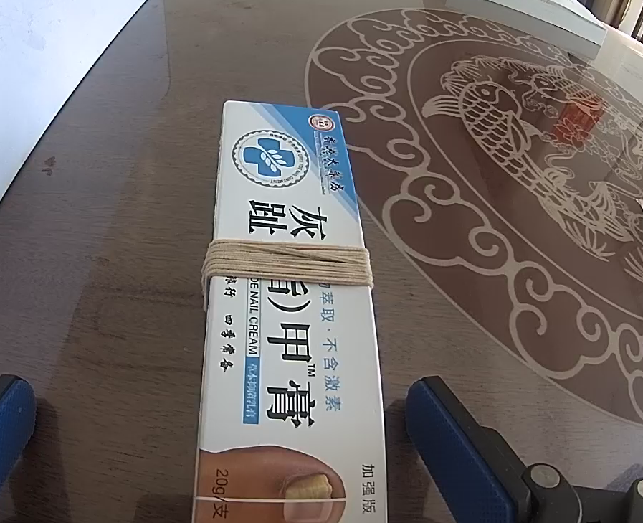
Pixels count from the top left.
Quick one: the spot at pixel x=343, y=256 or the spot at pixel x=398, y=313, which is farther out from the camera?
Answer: the spot at pixel x=398, y=313
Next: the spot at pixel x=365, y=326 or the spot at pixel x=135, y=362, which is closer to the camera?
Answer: the spot at pixel x=365, y=326
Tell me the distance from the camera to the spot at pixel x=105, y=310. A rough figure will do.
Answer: 13cm
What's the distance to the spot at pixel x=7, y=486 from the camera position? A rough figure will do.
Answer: 9cm
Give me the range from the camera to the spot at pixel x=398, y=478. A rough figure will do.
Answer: 11cm
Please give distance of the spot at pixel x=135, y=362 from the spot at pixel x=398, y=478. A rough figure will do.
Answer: 8cm
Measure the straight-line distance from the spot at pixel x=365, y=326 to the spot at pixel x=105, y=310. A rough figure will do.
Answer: 8cm
